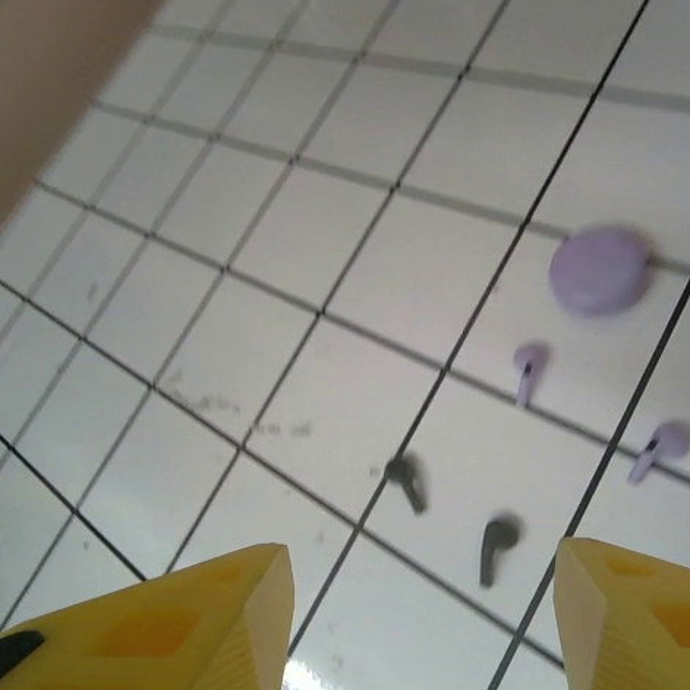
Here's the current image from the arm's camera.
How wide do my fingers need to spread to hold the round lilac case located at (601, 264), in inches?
1.9 inches
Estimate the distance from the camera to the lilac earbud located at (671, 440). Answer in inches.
10.6 inches
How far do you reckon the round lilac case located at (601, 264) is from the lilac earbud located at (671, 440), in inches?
3.7 inches
